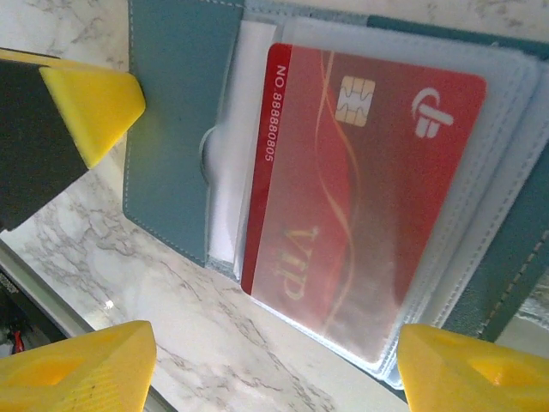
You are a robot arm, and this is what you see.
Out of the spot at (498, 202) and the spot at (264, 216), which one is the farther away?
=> The spot at (264, 216)
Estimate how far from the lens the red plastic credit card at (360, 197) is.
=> About 88mm
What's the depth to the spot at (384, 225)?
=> About 87mm
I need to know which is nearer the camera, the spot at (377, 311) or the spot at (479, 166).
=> The spot at (479, 166)
